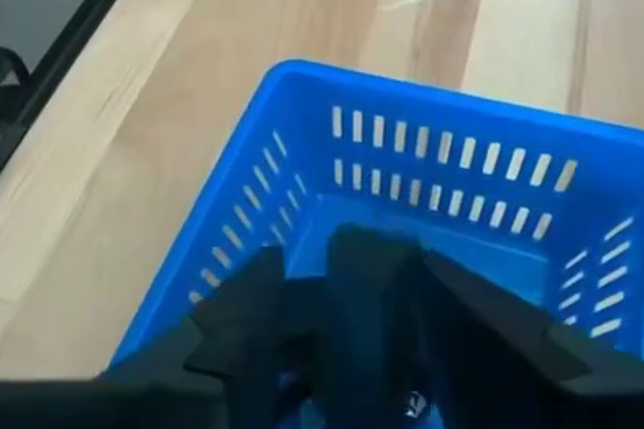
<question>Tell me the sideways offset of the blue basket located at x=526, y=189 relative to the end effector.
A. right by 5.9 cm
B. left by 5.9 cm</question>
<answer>A</answer>
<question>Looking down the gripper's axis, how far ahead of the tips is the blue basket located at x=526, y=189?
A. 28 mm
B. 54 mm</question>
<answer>B</answer>
